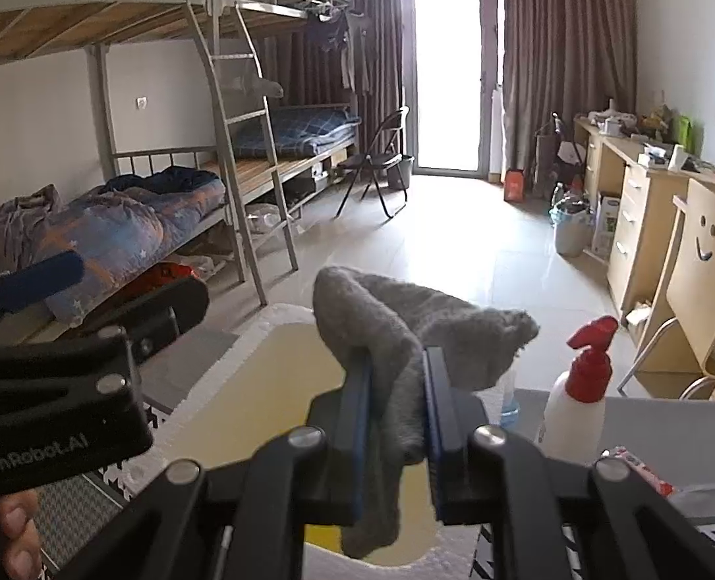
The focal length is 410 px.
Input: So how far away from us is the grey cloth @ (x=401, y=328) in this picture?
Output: 0.12 m
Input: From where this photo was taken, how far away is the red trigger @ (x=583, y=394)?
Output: 0.21 m
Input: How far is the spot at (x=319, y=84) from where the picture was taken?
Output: 3.39 m
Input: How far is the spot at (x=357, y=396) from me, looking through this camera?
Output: 0.10 m
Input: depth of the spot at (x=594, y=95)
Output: 2.64 m
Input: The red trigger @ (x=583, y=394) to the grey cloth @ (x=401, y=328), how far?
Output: 0.16 m
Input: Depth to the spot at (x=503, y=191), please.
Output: 3.21 m
